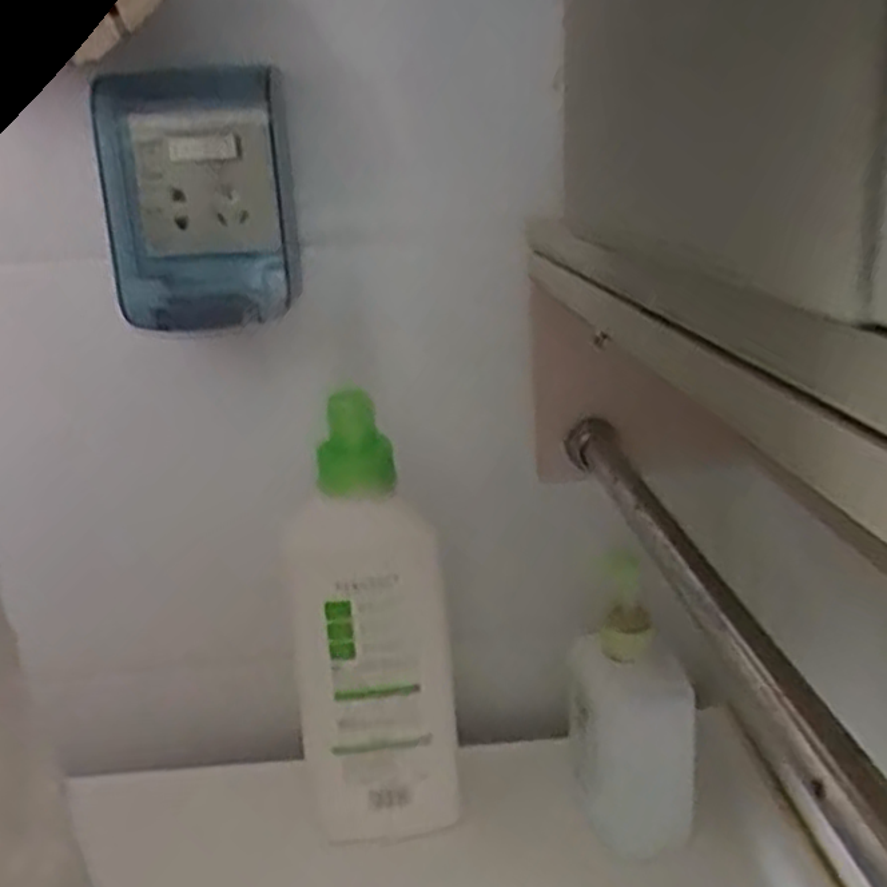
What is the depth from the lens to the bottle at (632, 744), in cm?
56.1
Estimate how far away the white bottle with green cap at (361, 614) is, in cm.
54.8
